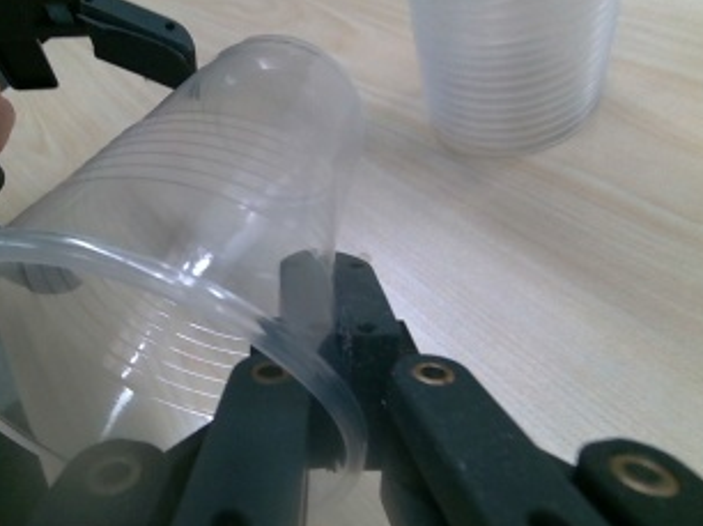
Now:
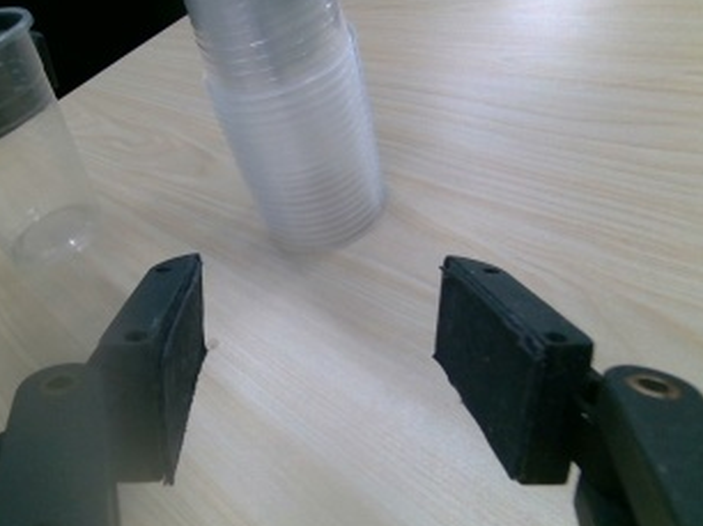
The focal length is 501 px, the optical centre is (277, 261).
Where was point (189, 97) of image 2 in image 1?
out of view
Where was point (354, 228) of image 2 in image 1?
[560, 128]
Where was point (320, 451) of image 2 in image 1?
[511, 410]
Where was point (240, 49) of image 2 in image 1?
out of view
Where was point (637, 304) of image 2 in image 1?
out of view
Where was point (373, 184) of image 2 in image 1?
[598, 69]
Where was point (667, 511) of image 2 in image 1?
on the gripper
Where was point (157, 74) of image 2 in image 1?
out of view
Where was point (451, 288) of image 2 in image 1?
on the gripper
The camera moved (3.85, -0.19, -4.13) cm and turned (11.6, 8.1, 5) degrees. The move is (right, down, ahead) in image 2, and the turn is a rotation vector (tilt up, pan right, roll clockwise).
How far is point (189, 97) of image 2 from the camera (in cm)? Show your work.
Match in image 1: out of view, so can't triangulate
Depth ≈ 43.9 cm
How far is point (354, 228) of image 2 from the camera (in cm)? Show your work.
Match in image 1: (560, 128)
Lens distortion: small
With the camera's turn undone = (560, 128) rotated by (-11.6, -8.1, -5) degrees = (458, 219)
Disparity in x = 458 - 354 = 104 px
Pixels from centre = 458 - 277 = 181 px
Depth = (focal length * move right - pixels from centre * move ahead) / disparity = (501 * 3.85 - 181 * (-4.13)) / 104 = (1928.85 - (-747.53)) / 104 = 2676.38 / 104 = 25.7 cm
